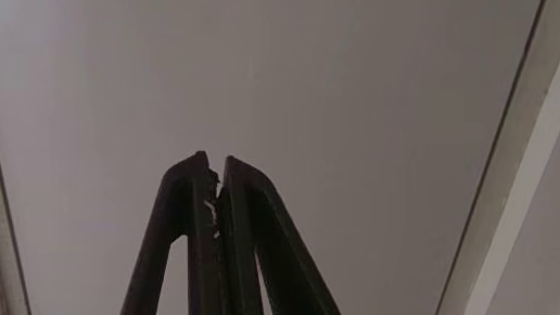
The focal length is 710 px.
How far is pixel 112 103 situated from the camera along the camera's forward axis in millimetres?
680

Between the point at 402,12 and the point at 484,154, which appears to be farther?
the point at 484,154

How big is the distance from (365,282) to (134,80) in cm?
37.2

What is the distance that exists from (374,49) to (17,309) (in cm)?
53.3

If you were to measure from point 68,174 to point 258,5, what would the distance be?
0.268 meters

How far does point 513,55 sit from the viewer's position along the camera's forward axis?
2.265ft

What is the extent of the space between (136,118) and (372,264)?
326mm

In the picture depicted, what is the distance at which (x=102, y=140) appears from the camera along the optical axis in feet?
2.312

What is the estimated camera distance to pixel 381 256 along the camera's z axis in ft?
2.705

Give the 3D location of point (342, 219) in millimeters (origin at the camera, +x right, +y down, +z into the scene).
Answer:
(63, 68, 788)

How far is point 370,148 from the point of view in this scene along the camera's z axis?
73.6cm

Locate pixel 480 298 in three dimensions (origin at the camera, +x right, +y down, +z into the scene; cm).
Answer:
(22.2, 16.1, 84.5)

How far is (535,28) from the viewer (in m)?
0.680

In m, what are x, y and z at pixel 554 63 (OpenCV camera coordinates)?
(0.241, -0.083, 0.696)

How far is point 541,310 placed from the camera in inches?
32.82

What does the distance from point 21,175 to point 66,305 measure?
0.209 meters

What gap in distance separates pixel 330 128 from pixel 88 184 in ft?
0.849

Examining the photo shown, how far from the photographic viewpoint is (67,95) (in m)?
0.671

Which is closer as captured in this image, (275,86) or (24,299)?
(275,86)

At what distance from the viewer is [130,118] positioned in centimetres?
69.2
